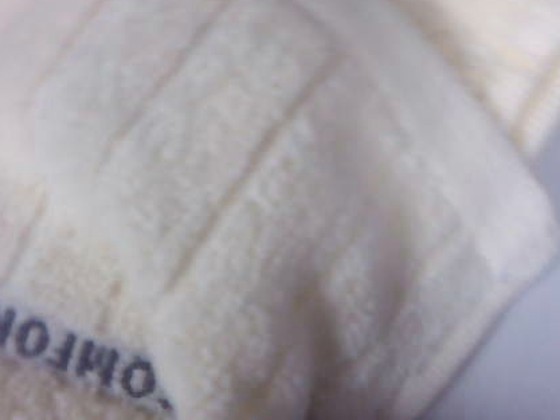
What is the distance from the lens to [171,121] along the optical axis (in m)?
0.11

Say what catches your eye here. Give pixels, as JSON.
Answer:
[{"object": "cloth", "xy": [195, 180]}]

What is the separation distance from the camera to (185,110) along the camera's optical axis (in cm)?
10.7

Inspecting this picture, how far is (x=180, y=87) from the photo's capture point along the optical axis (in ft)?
0.35

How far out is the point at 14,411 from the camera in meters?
0.10

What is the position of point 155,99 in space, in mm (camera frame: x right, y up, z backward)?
(-22, 19, -108)

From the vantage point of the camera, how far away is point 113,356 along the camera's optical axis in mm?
103

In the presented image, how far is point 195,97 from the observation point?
10.8 cm

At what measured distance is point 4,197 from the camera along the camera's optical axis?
0.361ft

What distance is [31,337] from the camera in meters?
0.10
